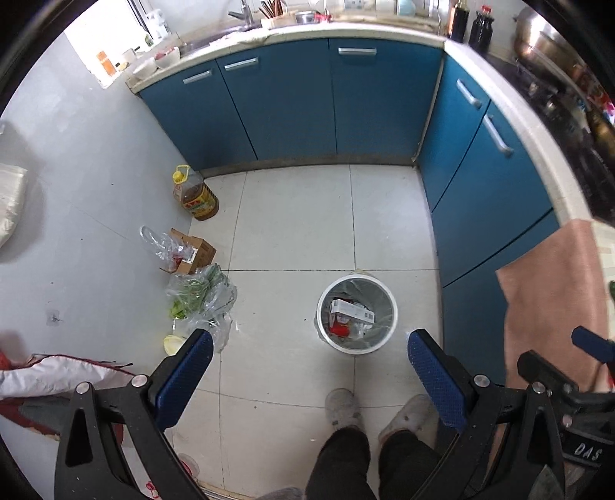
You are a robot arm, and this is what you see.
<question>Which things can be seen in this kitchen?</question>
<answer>There are blue cabinets, a countertop, a sink faucet, a stove, dark bottles, an oil bottle, a cardboard box, bagged greens, a trash bin and a pinkish-brown cloth.</answer>
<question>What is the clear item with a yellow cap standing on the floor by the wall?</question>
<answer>A bottle of oil</answer>
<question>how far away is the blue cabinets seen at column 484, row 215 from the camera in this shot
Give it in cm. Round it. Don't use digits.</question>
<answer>fifty-one centimetres</answer>
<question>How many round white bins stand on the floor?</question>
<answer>Just one</answer>
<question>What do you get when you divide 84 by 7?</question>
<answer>Dividing 84 by 7 gives 12.</answer>
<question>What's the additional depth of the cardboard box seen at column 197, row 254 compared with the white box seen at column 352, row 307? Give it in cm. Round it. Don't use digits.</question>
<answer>nineteen centimetres</answer>
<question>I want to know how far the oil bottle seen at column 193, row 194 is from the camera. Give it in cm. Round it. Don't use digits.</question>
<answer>one hundred five centimetres</answer>
